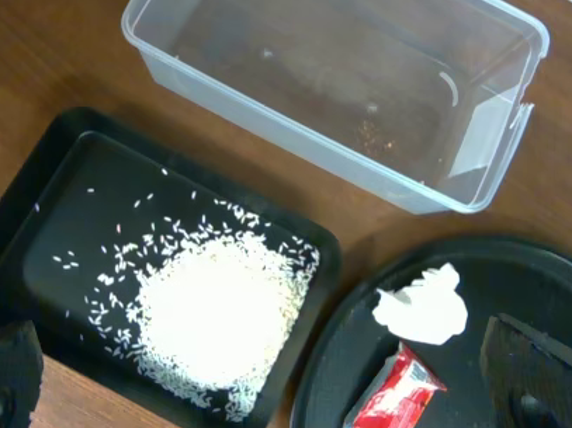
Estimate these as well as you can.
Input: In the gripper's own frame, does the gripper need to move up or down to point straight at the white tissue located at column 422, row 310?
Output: down
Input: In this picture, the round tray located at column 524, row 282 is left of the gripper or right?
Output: right
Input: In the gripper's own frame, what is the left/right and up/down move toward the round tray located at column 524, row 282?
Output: 24.6 centimeters to the right and 20.5 centimeters down
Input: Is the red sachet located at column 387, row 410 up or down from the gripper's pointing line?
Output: down
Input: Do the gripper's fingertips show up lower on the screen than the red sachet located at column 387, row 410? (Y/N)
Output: N
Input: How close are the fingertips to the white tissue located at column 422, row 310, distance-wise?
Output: 32.3 centimeters
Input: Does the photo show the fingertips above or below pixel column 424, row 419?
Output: above
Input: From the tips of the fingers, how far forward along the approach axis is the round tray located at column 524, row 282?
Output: 27.5 centimeters
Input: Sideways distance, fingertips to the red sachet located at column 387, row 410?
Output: 10.2 centimeters to the right
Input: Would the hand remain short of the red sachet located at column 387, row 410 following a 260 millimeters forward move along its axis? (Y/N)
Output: N
